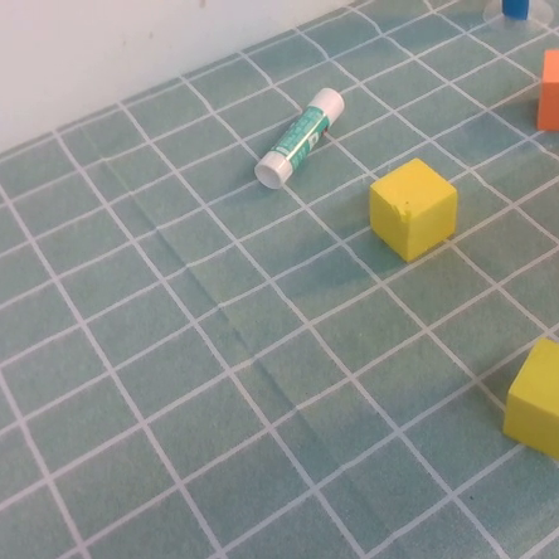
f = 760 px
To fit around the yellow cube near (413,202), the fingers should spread 5 cm.
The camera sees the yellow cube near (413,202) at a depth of 41 cm.
